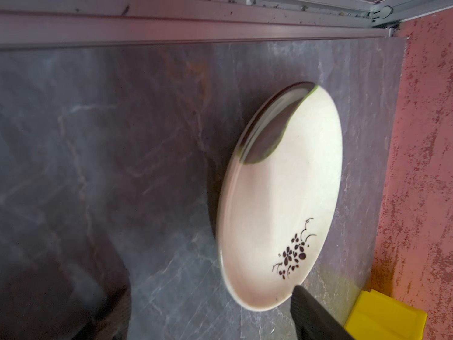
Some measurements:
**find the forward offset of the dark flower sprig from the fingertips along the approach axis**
7.2 centimetres.

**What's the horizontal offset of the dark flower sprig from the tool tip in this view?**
Right 6.9 centimetres.

